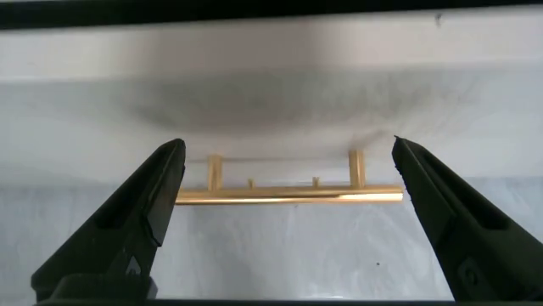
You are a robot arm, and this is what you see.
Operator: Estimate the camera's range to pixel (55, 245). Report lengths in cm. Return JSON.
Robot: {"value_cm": 62.9}
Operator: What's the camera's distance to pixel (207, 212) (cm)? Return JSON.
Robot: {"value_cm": 62.8}
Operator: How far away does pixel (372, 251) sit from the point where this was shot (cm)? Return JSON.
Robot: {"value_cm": 58.9}
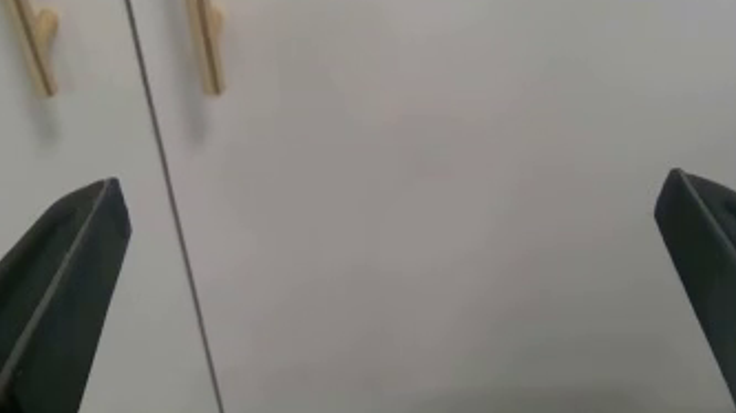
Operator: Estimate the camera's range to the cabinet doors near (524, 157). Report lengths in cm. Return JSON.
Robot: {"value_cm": 38.8}
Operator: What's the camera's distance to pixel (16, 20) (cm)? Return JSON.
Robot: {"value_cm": 31.6}
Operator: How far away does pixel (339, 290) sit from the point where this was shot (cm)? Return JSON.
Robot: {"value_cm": 45.0}
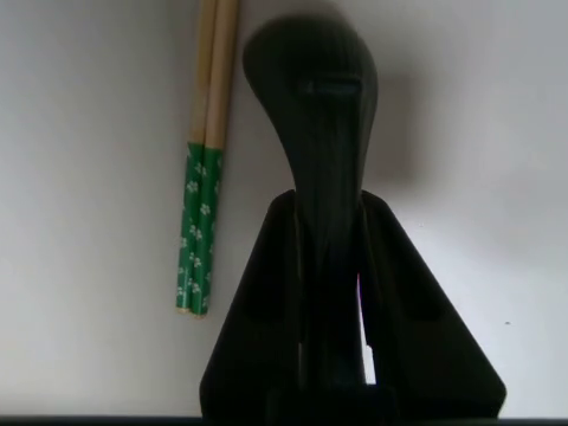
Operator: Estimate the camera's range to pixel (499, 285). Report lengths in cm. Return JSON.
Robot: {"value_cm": 17.7}
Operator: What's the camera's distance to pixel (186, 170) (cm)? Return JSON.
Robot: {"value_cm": 16.1}
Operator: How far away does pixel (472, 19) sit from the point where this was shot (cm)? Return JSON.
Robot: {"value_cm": 14.9}
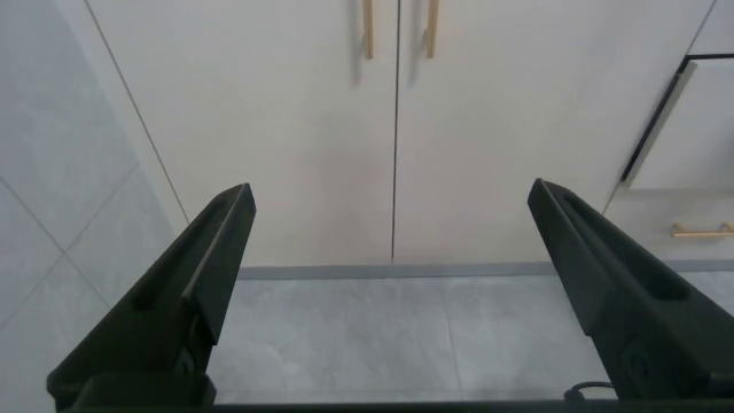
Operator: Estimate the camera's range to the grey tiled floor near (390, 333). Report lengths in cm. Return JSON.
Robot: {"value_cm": 84.0}
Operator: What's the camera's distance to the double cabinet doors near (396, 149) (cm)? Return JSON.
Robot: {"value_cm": 62.7}
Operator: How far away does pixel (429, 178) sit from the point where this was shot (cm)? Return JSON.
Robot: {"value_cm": 67.1}
